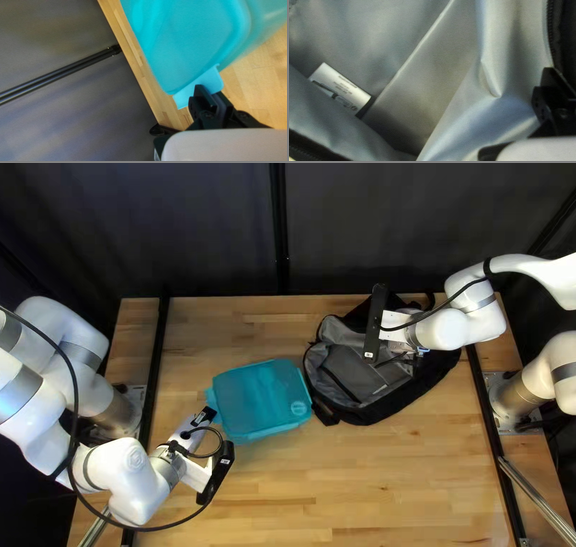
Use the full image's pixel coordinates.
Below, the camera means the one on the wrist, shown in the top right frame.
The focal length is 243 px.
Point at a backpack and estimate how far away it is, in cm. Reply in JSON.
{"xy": [519, 23], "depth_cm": 14.9}
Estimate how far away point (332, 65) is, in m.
0.21
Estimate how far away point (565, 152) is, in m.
0.08
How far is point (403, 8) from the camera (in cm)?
21.7
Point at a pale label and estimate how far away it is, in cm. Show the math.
Location: (341, 89)
Edges: (315, 70), (363, 106)
Apparent size = √((363 - 315)² + (106 - 70)²) = 60 px
True size ≈ 5.1 cm
Distance = focal length · true size / apparent size = 243 · 5.1 / 60 = 20.7 cm
